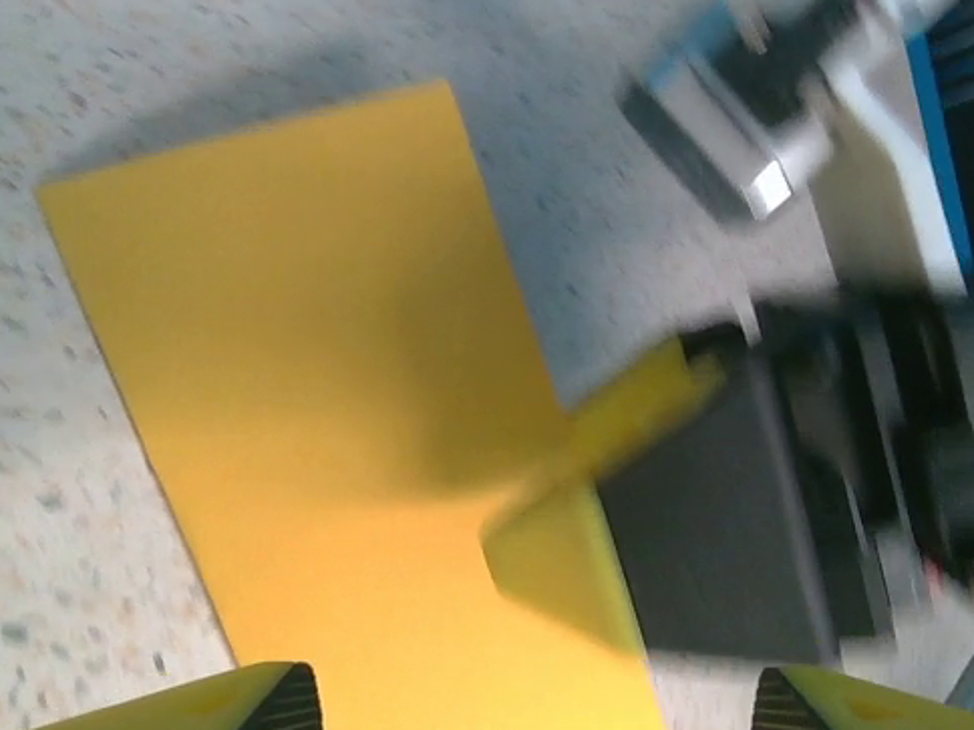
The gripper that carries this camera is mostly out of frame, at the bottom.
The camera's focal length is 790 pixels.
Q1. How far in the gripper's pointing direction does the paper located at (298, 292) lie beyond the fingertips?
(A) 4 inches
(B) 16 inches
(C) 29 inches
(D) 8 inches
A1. A

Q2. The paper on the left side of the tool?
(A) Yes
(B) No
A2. A

